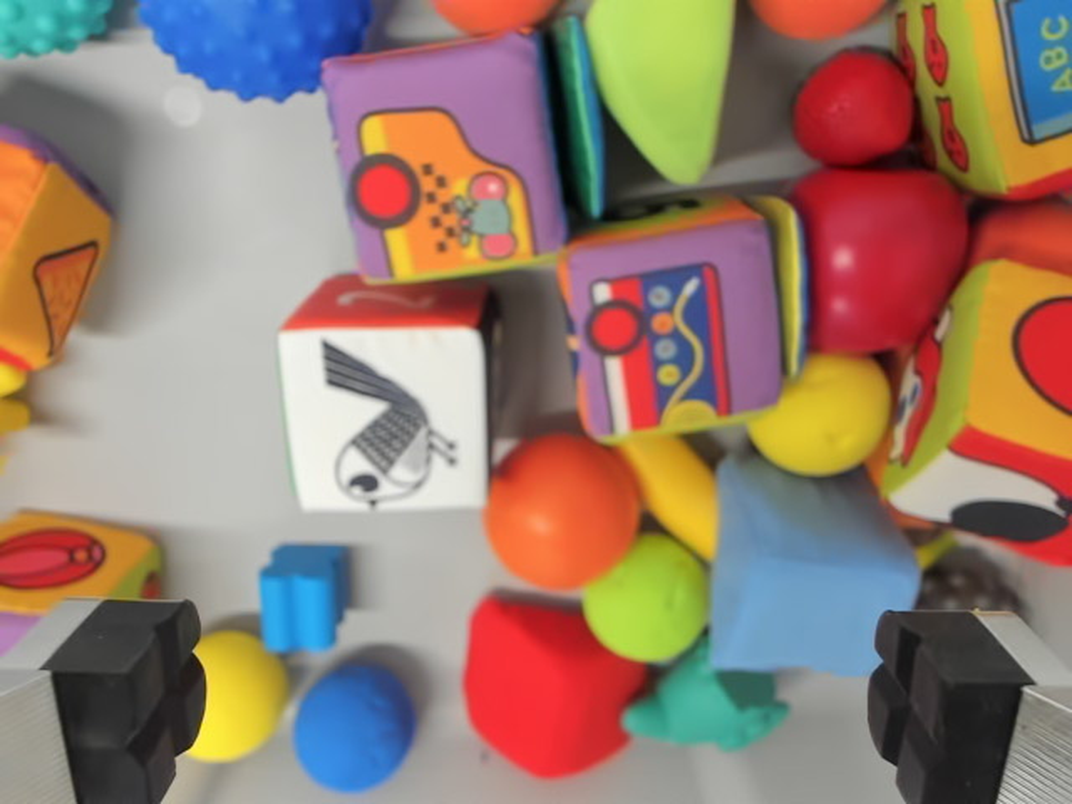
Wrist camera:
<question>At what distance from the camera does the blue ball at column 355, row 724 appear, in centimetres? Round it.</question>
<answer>42 cm</answer>
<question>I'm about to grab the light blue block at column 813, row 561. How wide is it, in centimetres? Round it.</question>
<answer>8 cm</answer>
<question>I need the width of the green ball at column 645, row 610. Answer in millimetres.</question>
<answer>59 mm</answer>
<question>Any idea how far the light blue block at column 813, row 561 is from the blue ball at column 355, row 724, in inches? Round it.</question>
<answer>9 in</answer>
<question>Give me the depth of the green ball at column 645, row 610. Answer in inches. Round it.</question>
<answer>15 in</answer>
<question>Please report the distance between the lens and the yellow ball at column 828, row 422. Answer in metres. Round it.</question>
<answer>0.36 m</answer>
